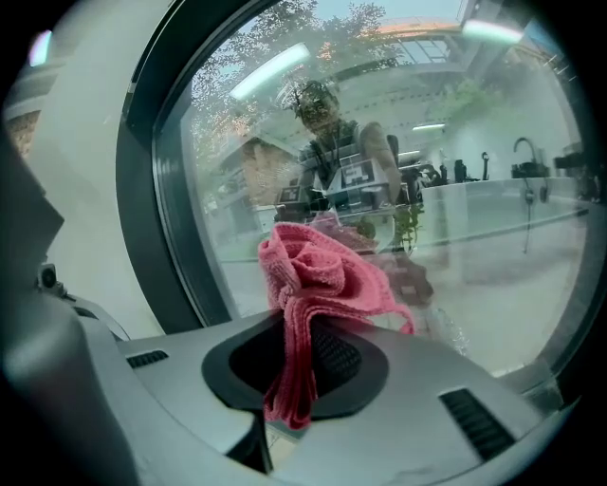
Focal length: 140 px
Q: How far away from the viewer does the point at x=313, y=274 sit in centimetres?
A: about 10 centimeters
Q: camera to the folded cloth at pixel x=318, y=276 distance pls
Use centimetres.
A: about 10 centimeters
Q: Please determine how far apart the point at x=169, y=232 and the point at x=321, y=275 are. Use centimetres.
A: about 38 centimeters
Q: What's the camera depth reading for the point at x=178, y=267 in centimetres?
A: about 29 centimeters
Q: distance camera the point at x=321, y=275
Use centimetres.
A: about 10 centimeters
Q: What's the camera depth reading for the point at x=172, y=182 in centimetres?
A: about 28 centimeters
